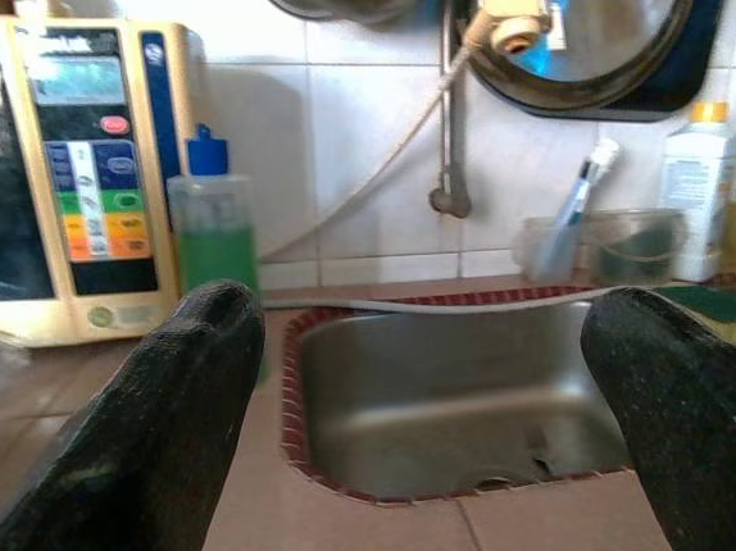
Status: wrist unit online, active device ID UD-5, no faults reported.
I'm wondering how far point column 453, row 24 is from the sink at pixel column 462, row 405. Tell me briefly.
approx 45.1 centimeters
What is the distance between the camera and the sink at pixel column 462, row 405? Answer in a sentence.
It's roughly 64.5 centimeters from the lens.
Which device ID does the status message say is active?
UD-5
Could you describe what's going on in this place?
This looks like a tiled washing-up area with a metal basin set into a brownish counter. A microwave with colourful buttons stands on the left beside a container of green liquid, and more items sit against the white tiled wall on the right. Two dark gripper fingers reach in from the sides.
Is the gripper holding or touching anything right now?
No, it appears to be empty.
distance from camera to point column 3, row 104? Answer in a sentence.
I'd say 40.7 centimeters.
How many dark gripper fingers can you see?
There are two dark gripper fingers.
